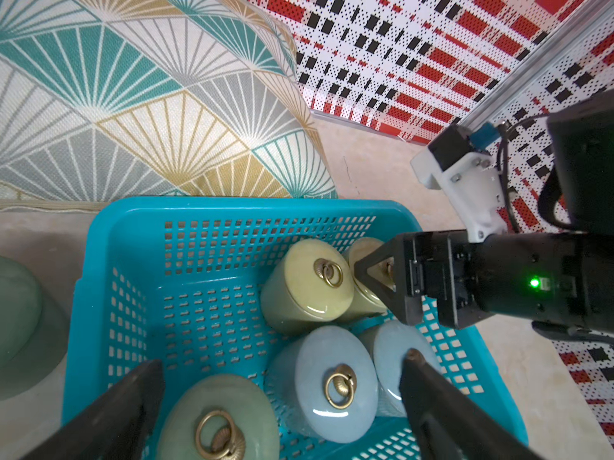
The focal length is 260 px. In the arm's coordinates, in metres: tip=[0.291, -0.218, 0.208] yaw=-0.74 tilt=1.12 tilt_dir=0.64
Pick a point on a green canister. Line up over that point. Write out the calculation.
Green canister: pixel (220, 417)
Where the gripper would land: (221, 395)
Offset right in the image ≈ -0.001 m
Offset up in the image ≈ -0.011 m
Image right, in the arm's axes = (cos(yaw), sin(yaw)) = (cos(-0.74), sin(-0.74)) = (0.738, -0.674)
Image up, in the arm's axes = (-sin(yaw), cos(yaw)) = (0.674, 0.738)
Move = offset right × image right + offset up × image up = -0.001 × (0.738, -0.674) + (-0.011) × (0.674, 0.738) = (-0.008, -0.007) m
Target = tip + move = (0.291, -0.218) + (-0.008, -0.007) = (0.283, -0.225) m
Length of the move = √((-0.008)² + (-0.007)²) = 0.011 m
Lined up already (within 0.02 m)? 0.011 < 0.02, so yes
